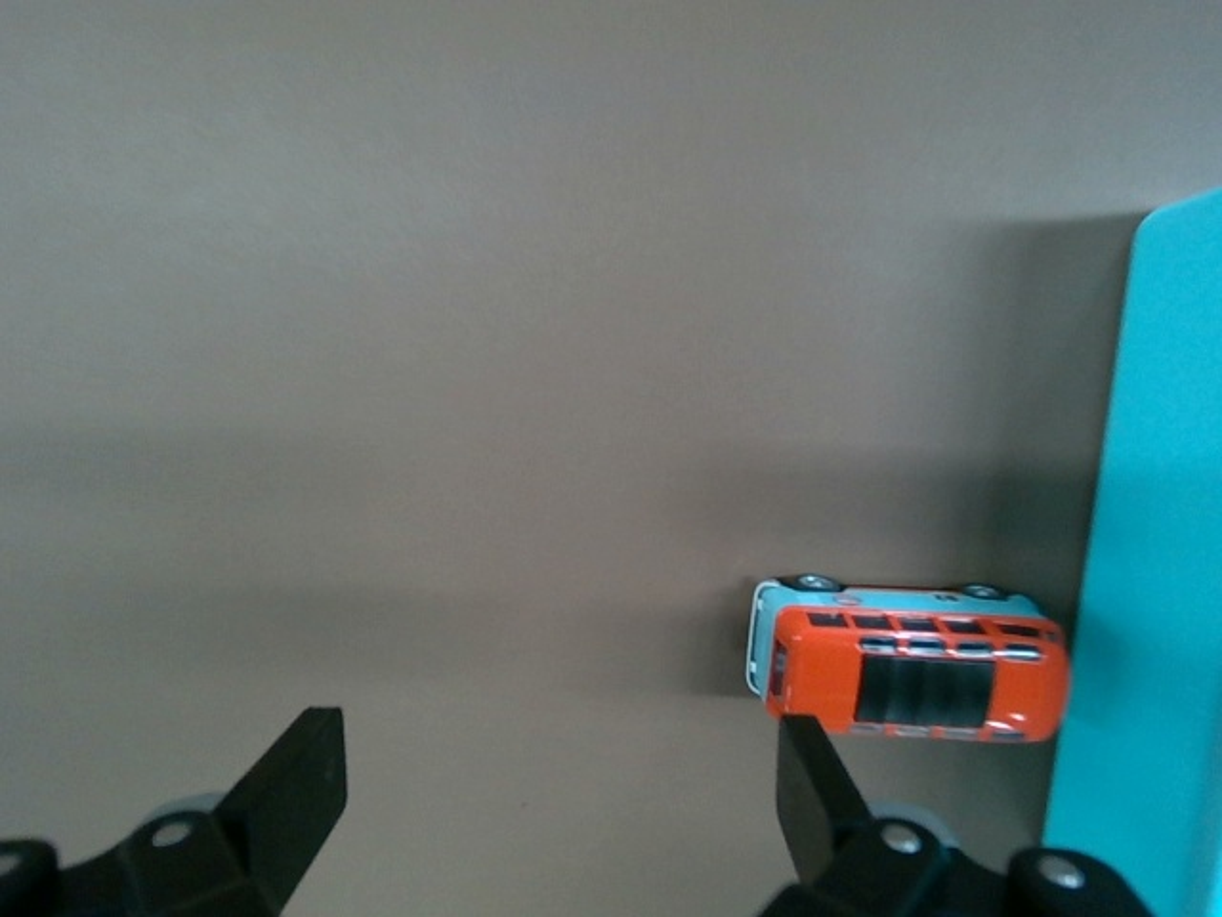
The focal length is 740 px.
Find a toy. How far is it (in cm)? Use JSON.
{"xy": [875, 660], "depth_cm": 27.0}
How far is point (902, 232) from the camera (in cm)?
29.2
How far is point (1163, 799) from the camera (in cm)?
25.7
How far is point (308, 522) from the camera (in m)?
0.31
